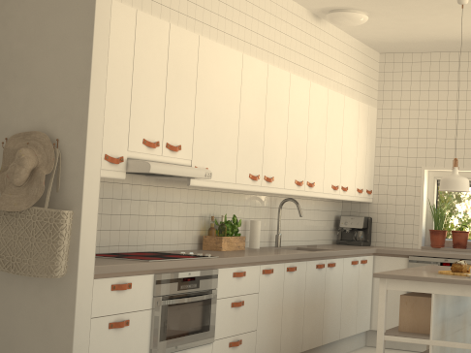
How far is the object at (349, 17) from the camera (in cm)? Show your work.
Opposite edges: (325, 17), (368, 18)
Real size ~ 35.8 cm
Size in the image = sqrt((368 - 325)**2 + (18 - 17)**2) = 43 px
Focal length ~ 860 px
Distance from the camera = focal length * real size / size in the image = 860 * 35.8 / 43 = 716.0 cm
